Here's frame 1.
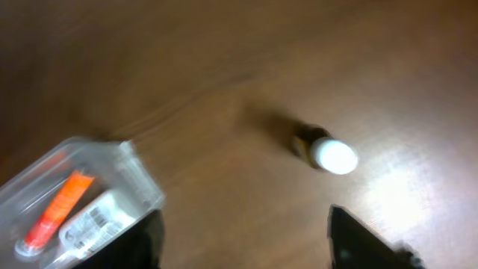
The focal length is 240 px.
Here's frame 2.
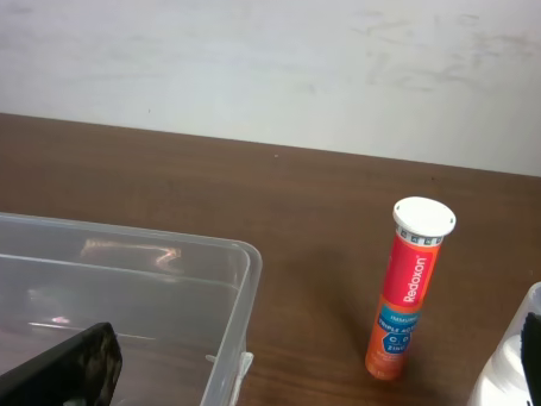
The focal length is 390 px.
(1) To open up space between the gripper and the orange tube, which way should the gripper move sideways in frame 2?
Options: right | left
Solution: left
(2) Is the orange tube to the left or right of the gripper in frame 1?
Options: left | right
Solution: left
